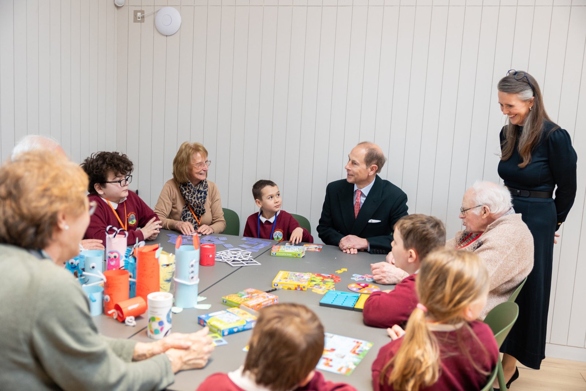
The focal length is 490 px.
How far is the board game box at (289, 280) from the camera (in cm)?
244.3
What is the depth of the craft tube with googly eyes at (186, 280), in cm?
208.0
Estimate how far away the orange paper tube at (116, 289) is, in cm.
196.6
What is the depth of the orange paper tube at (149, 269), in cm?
203.1
